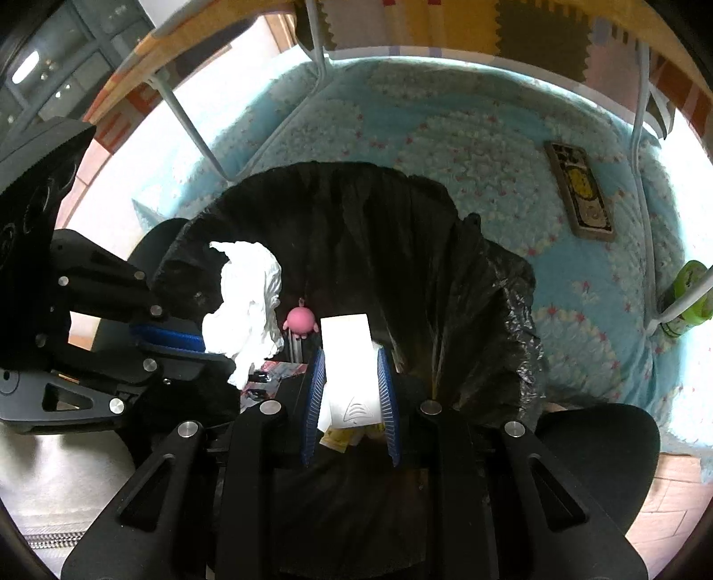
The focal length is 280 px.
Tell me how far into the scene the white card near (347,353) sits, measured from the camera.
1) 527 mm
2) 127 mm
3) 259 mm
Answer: 2)
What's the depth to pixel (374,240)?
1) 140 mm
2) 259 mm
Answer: 1)
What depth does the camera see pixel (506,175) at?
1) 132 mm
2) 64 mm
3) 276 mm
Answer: 3)
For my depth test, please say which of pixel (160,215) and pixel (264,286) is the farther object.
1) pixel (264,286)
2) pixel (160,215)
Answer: 2)
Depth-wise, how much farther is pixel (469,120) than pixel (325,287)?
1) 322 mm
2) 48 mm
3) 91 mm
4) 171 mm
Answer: 3)
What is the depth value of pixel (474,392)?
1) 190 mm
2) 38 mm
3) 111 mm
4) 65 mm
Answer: 3)
